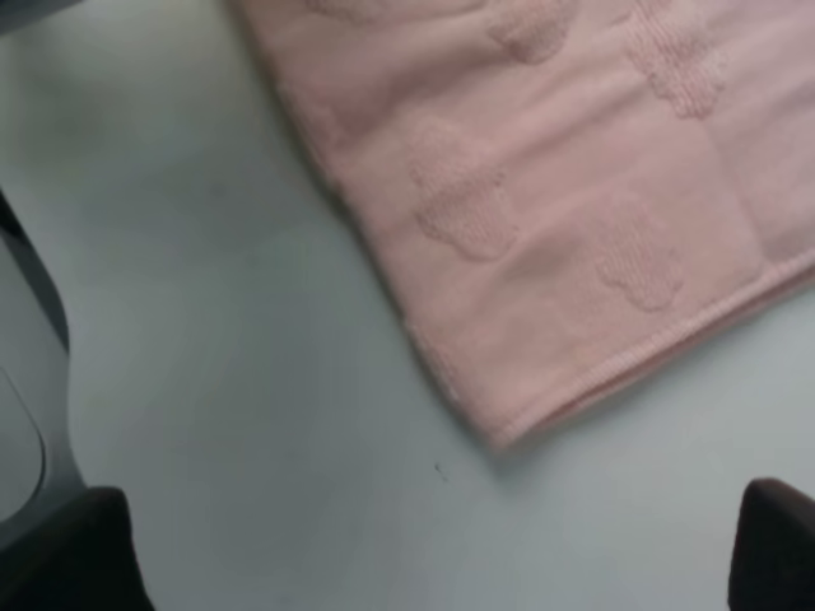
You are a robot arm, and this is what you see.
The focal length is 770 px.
how far to strafe and how far to raise or lower to aim at the pink towel at 535,167
I need it in meters. Just the number. Use signs: + is right and down. +0.042, -0.020
In gripper-forward terms, how far away is the pink towel at 535,167 from the tips? I need it in meters. Just the number. 0.146
